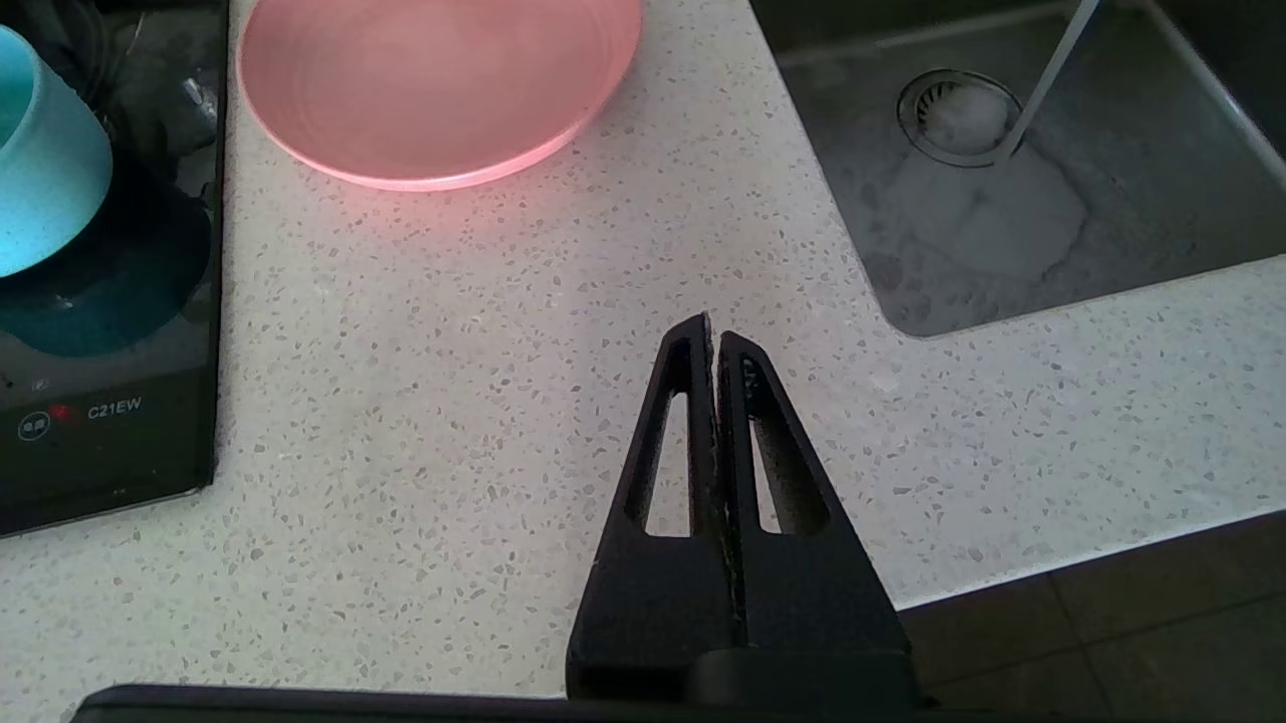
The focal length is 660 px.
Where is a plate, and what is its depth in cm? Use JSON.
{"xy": [432, 79], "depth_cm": 34.6}
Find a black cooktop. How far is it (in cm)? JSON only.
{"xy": [99, 423], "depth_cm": 27.4}
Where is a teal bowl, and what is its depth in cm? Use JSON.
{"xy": [41, 172], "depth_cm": 28.6}
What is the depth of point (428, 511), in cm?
25.7
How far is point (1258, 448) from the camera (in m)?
0.26
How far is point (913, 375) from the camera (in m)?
0.27
